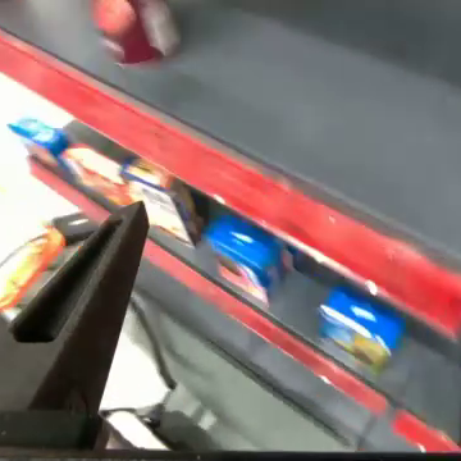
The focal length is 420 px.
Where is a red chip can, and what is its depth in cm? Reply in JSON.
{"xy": [136, 24], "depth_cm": 34.1}
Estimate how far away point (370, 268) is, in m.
0.28
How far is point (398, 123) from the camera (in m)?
0.31
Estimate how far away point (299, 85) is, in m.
0.34
